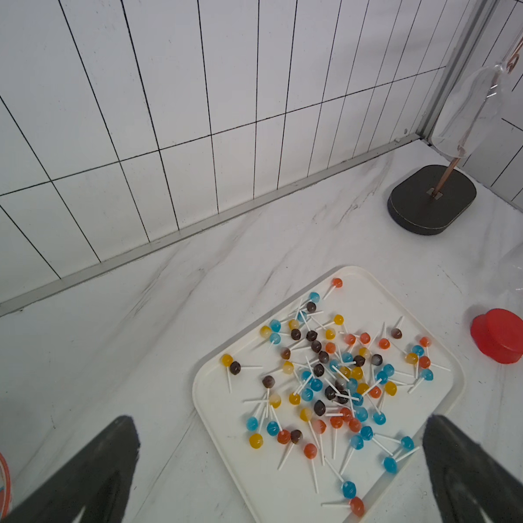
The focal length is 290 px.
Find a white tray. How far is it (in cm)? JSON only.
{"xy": [281, 498], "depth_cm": 30.1}
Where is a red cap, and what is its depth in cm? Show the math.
Position in the image: (502, 334)
Opposite edges: (482, 351), (520, 318)
Size in the image = sqrt((520 - 482)^2 + (351 - 318)^2) = 50 px
True size ≈ 7.2 cm
Distance from the camera = focal length * true size / size in the image = 290 * 7.2 / 50 = 41.8 cm
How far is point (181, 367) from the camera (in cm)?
36.5
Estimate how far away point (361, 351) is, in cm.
38.7
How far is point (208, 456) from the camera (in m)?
0.316
